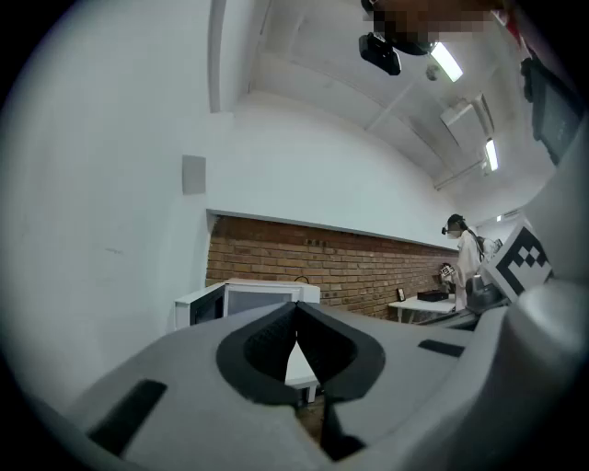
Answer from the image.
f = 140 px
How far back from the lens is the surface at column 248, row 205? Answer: ~85.2 cm
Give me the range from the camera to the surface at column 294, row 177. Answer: ~100.4 cm
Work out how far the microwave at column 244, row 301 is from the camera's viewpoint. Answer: ~54.5 cm
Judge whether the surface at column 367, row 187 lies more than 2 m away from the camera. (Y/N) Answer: N
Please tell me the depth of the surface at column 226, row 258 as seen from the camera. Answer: ~87.3 cm
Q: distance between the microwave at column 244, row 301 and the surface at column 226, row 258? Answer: ~42.4 cm
